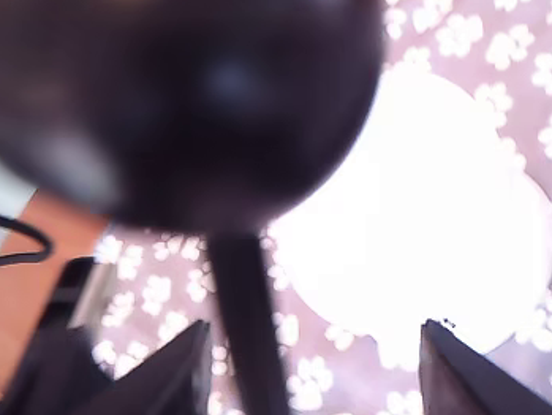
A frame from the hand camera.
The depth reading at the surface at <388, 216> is 15.2 inches.
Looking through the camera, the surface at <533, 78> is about 16.4 inches away.
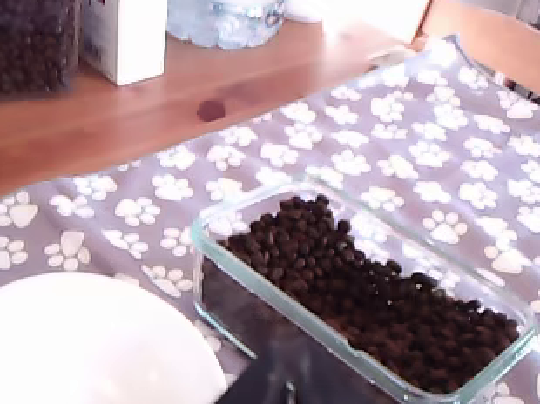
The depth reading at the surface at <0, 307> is 13.9 inches.
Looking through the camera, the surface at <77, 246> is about 20.5 inches away.
